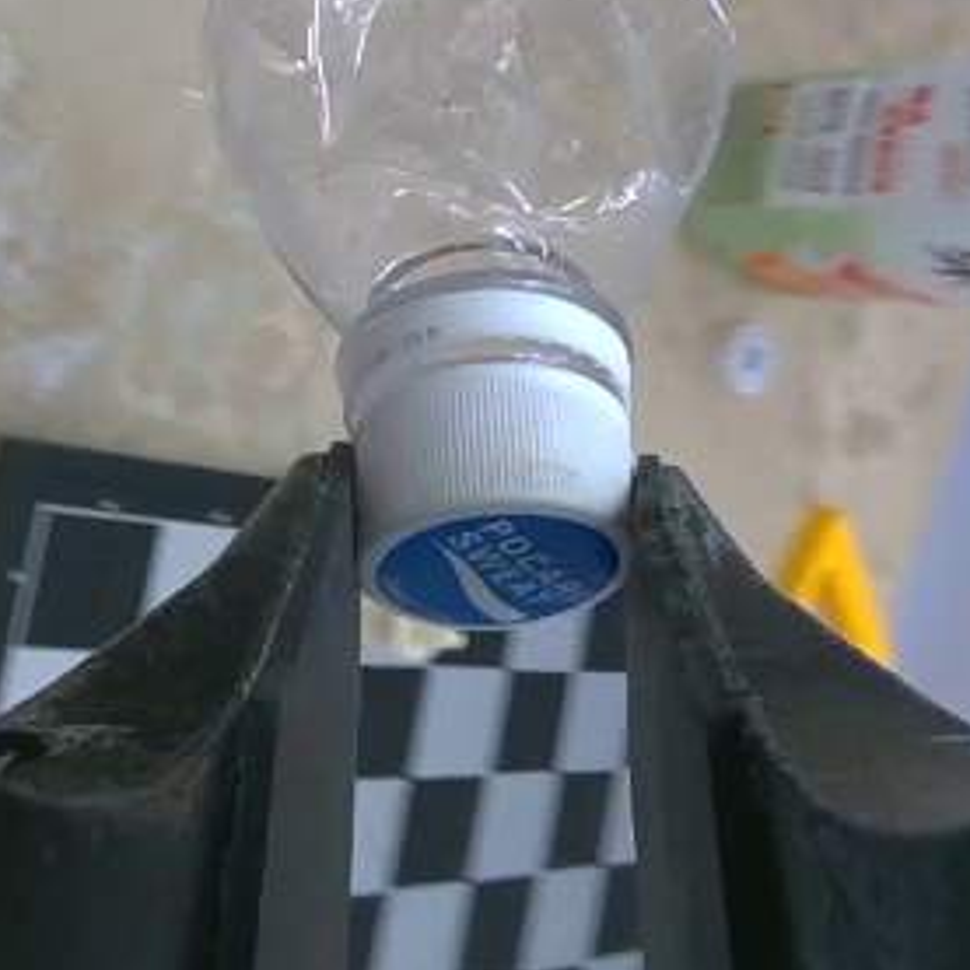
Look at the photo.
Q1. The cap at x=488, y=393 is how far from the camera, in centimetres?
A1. That's 13.4 centimetres.

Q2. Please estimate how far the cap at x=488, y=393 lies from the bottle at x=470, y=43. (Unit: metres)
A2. Close to 0.042 metres.

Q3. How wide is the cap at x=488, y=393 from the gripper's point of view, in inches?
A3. Around 1.1 inches across.

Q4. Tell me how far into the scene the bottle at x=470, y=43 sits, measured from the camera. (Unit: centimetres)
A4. Around 15.3 centimetres.

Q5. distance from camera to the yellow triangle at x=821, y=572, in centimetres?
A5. Depth: 61.6 centimetres.

